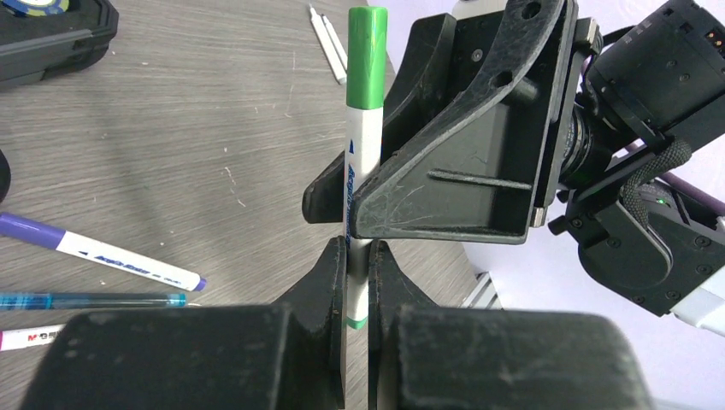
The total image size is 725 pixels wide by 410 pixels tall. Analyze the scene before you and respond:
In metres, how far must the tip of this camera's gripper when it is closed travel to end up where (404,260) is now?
0.35

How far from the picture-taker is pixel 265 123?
0.38 meters

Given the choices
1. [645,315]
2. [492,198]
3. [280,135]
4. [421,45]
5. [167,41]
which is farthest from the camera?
[645,315]

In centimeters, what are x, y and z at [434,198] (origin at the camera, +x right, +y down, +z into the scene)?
(2.6, -0.3, 13.4)

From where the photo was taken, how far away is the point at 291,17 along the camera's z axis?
457mm

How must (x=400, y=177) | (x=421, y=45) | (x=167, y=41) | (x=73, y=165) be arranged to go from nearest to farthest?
(x=400, y=177) < (x=421, y=45) < (x=73, y=165) < (x=167, y=41)

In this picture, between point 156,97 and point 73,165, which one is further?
point 156,97

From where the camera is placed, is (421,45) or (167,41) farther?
(167,41)

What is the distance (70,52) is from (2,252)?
0.12 meters

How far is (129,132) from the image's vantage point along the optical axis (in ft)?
0.90

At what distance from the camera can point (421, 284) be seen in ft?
1.65

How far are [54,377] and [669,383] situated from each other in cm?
74.6

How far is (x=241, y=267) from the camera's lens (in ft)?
1.02

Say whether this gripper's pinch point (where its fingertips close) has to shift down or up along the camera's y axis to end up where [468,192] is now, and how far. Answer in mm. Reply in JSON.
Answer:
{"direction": "up", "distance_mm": 24}

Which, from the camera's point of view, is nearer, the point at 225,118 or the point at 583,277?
the point at 225,118

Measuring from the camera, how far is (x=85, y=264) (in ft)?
0.75

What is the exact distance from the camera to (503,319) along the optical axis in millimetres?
34

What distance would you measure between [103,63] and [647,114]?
356 mm

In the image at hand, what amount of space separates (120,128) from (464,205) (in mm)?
257

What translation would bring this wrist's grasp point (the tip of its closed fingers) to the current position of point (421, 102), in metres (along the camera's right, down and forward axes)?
(0.029, -0.065, 0.016)

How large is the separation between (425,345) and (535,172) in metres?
0.13

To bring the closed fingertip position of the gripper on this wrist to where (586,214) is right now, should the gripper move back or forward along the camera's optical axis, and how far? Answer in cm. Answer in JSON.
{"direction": "forward", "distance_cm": 6.0}

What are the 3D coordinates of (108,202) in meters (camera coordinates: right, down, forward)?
(-0.173, -0.004, 0.249)

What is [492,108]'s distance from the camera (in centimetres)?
14.2

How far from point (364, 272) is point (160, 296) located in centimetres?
20.5

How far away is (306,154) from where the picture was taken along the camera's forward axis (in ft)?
1.34

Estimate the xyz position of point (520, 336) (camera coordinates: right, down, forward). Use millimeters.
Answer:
(14, 12, 33)
